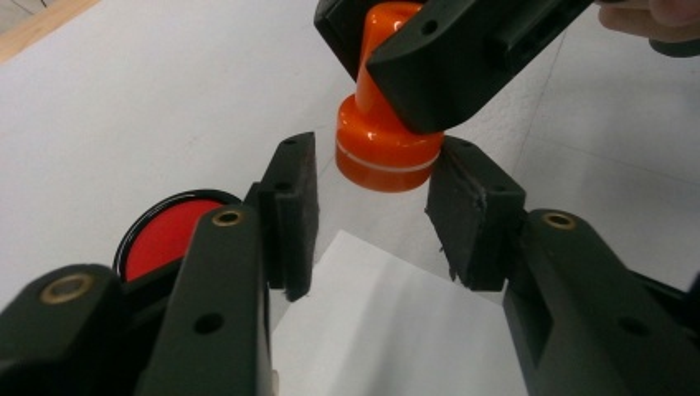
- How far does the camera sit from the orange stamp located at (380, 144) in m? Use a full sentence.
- Relative to the camera, the orange stamp located at (380, 144) sits at a depth of 0.094 metres.
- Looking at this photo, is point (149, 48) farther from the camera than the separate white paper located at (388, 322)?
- yes
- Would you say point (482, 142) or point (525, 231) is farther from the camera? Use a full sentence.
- Seen from the camera, of point (482, 142) and point (525, 231) the further one is point (482, 142).
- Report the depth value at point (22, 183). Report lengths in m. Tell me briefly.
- The z-distance from the camera to point (22, 183) is 0.215 metres.
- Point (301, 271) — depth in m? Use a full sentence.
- From where the picture was taken, point (301, 271) is about 0.083 metres away.
